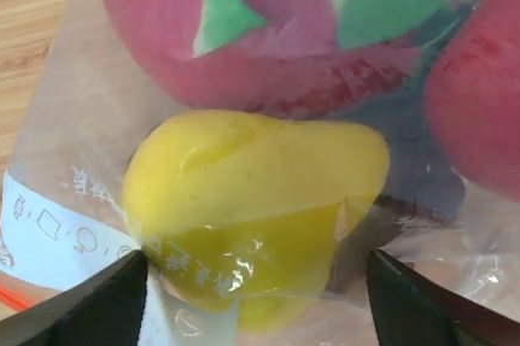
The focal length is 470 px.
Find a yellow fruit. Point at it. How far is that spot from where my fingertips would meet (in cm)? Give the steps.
Where the fingertips would meet: pixel (257, 264), depth ≈ 14.9 cm
Yellow fruit: pixel (240, 201), depth ≈ 13.4 cm
Ahead = object depth - fingertip depth = 13.4 - 14.9 = -1.5 cm
Right of the fingertips ≈ -0.5 cm
Down from the fingertips ≈ -2.0 cm
Distance = √(ahead² + right² + down²) = √((-1.5)² + (-0.5)² + (-2.0)²) = 2.5 cm
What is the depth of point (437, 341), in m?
0.092
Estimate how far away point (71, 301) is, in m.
0.099
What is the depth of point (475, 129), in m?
0.146
